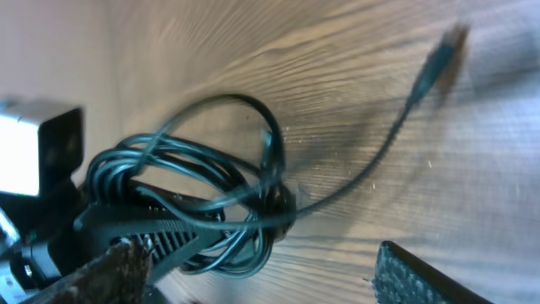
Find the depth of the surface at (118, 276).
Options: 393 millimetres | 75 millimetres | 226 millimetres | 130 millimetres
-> 75 millimetres
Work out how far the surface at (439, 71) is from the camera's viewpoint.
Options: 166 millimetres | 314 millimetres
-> 166 millimetres
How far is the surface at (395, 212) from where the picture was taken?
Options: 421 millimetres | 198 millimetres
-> 198 millimetres
